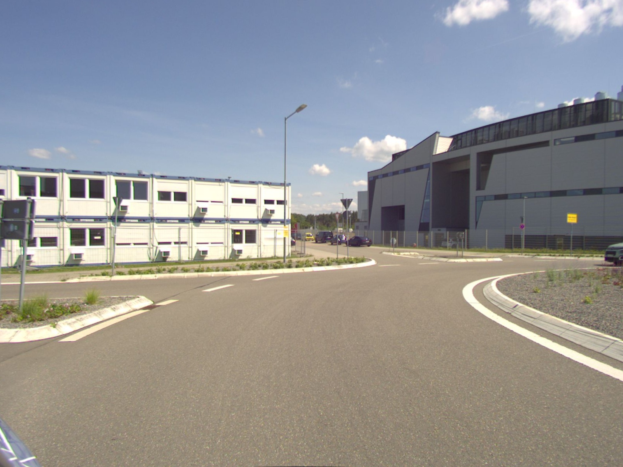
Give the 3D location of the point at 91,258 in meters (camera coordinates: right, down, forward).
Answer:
(-13.24, 1.46, 23.11)

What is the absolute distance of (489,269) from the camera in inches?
688

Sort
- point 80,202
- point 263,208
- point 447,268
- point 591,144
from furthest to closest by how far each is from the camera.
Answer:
point 591,144, point 263,208, point 80,202, point 447,268

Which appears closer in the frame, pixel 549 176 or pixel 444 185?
pixel 549 176

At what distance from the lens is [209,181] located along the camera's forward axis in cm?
2641

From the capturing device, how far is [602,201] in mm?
44201

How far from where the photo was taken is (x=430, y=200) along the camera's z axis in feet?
211

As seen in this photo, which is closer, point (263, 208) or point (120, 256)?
point (120, 256)

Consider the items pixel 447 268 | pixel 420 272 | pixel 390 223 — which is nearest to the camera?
pixel 420 272

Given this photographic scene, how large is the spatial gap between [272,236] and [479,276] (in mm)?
16952

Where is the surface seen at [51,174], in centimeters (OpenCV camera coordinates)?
(-1504, -328, 2214)

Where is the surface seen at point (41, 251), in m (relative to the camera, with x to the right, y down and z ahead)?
(-15.47, 0.98, 21.96)

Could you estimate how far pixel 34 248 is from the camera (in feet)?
71.3

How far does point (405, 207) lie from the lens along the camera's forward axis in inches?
2769

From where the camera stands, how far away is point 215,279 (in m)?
14.0

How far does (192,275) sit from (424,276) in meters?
8.70

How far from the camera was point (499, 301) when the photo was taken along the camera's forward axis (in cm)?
799

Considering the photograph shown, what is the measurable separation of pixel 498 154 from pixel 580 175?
1012cm

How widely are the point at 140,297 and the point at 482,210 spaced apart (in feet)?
178

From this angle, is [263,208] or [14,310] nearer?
[14,310]

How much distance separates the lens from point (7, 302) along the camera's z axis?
836 centimetres

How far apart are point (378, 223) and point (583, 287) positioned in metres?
70.3

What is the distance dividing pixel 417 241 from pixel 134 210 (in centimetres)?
3171
